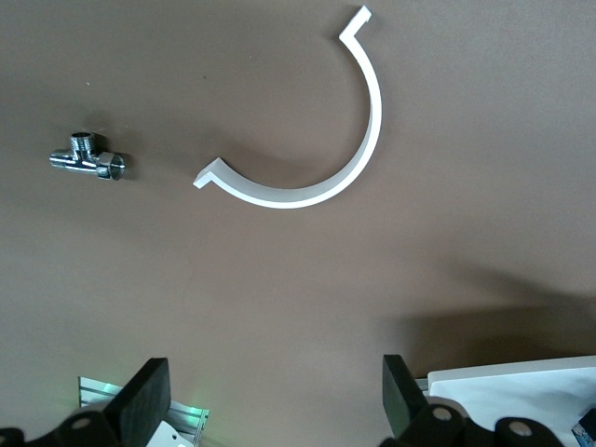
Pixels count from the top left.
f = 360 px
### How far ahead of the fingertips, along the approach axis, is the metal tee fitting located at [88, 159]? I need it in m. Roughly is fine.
0.16 m along the approach axis.

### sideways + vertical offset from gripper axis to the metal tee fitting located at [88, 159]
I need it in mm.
It's 179 mm left and 109 mm up.

